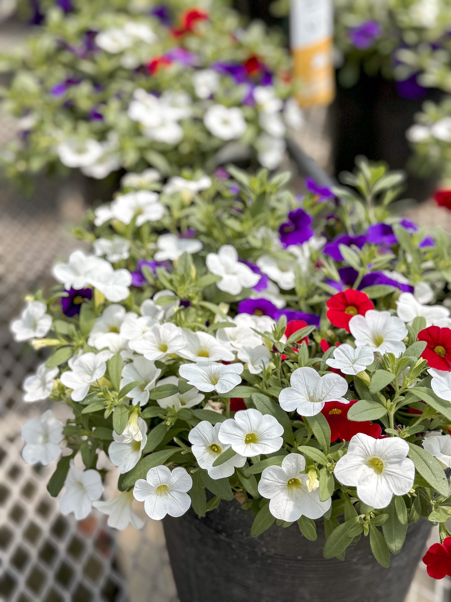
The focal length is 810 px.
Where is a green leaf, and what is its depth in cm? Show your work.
Location: (145, 468)
Opposite edges: (118, 486), (179, 447)
Apparent size = sqrt((179 - 118)^2 + (486 - 447)^2) = 72 px
Real size: about 3.4 cm
Distance = focal length * real size / apparent size = 810 * 3.4 / 72 = 38.2 cm
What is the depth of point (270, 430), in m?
0.358
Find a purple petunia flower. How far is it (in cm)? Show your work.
Location: (345, 241)
Opposite edges: (324, 252), (365, 236)
Apparent size = sqrt((365 - 324)^2 + (252 - 236)^2) = 44 px
Real size: about 2.6 cm
Distance = focal length * real size / apparent size = 810 * 2.6 / 44 = 47.9 cm
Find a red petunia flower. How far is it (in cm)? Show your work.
Location: (345, 424)
Opposite edges: (321, 410), (378, 437)
Apparent size = sqrt((378 - 321)^2 + (437 - 410)^2) = 63 px
Real size: about 2.9 cm
Distance = focal length * real size / apparent size = 810 * 2.9 / 63 = 37.3 cm
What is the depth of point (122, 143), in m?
0.708
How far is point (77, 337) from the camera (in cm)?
43.3
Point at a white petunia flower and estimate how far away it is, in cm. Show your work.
Location: (376, 469)
Opposite edges: (339, 459), (413, 478)
Apparent size = sqrt((413 - 339)^2 + (478 - 459)^2) = 76 px
Real size: about 3.2 cm
Distance = focal length * real size / apparent size = 810 * 3.2 / 76 = 34.1 cm
